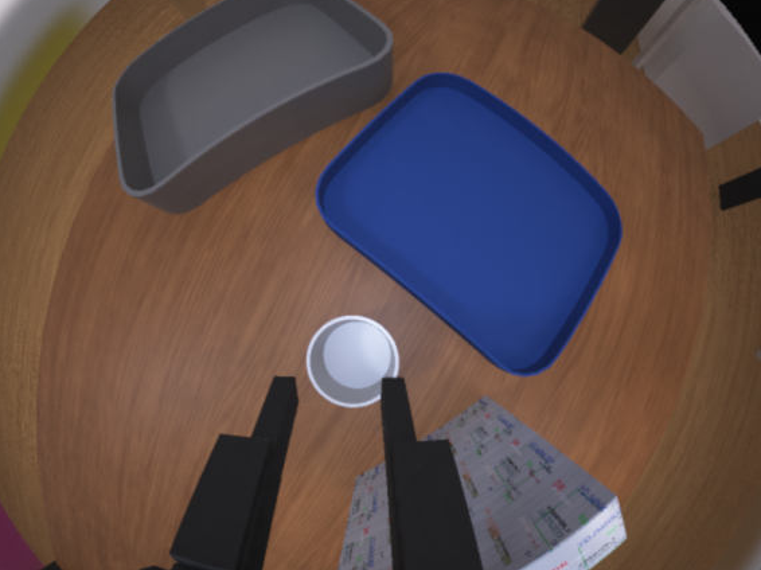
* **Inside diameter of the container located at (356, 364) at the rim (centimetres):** 6.3 cm
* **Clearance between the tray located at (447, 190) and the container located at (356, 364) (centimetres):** 3.7 cm
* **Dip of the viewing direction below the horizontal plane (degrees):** 84 degrees
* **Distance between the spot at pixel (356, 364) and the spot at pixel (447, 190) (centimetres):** 17.9 cm
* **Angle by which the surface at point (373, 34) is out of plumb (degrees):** 0 degrees
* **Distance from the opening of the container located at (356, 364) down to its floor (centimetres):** 4.1 cm
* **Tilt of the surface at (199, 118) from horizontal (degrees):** 0 degrees
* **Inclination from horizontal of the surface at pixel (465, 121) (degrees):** 0 degrees
